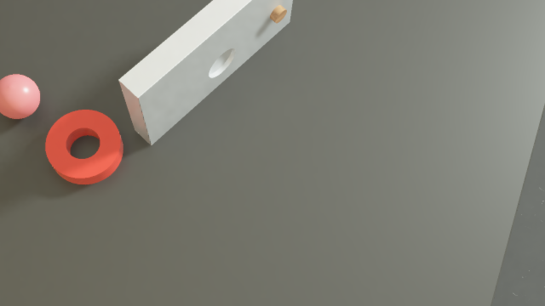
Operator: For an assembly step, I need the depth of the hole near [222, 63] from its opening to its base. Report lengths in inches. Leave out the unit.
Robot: 0.2
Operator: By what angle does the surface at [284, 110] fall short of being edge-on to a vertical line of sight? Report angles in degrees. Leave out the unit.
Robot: 90
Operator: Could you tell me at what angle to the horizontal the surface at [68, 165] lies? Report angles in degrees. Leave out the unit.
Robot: 0
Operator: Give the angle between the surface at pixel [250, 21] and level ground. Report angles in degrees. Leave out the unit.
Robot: 90
